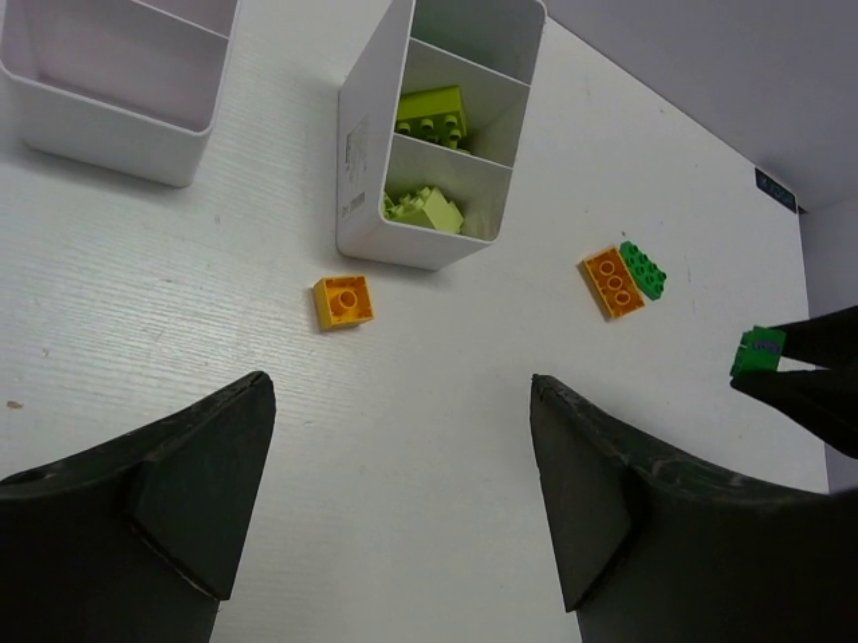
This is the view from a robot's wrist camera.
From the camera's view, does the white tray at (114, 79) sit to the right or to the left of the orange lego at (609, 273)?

left

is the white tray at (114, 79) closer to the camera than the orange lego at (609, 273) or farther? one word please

closer

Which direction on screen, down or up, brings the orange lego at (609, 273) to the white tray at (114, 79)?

up

